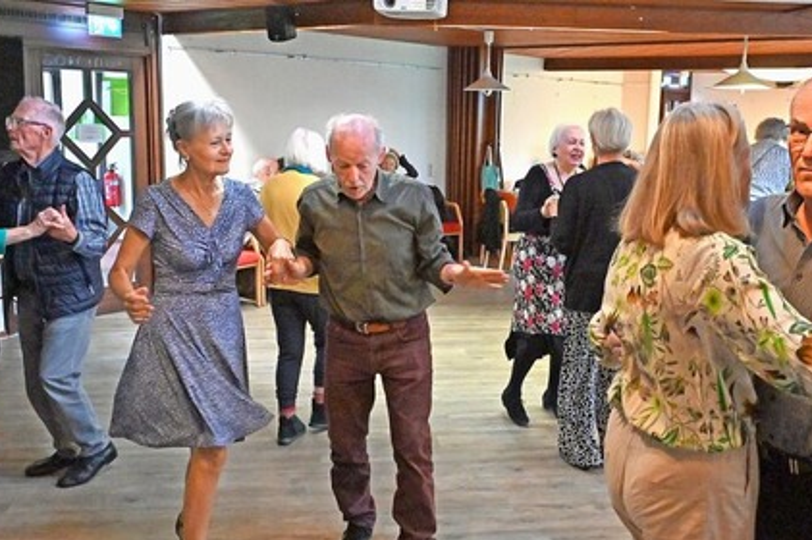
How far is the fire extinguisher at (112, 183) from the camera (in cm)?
792.2
